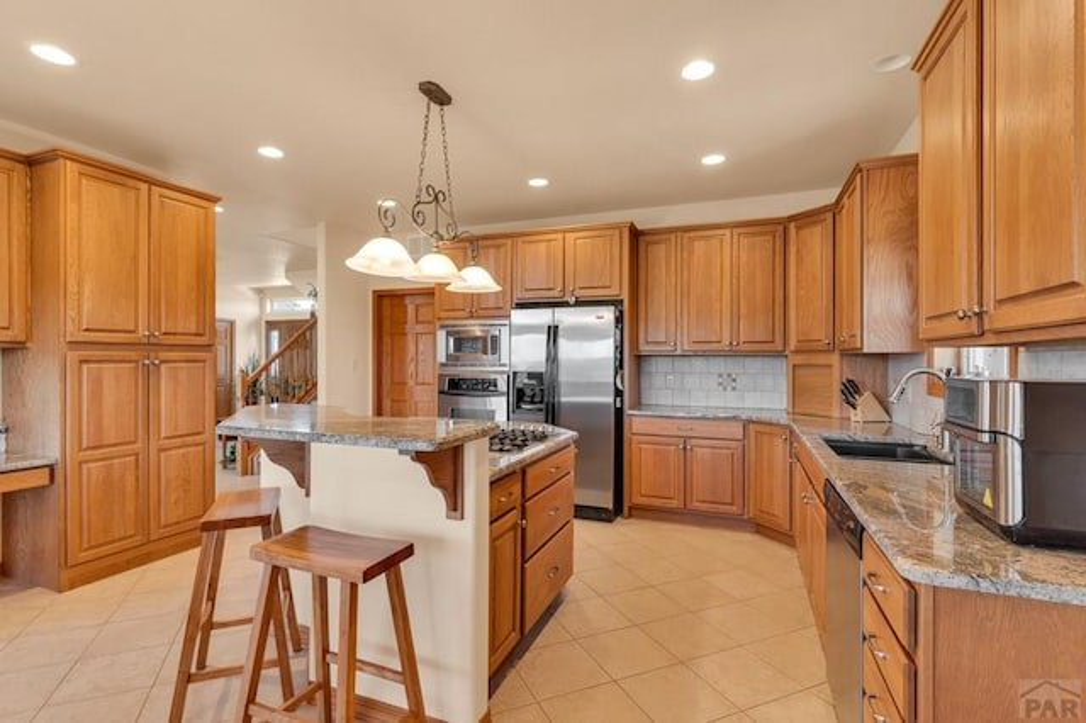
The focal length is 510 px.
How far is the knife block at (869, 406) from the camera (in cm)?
329.3
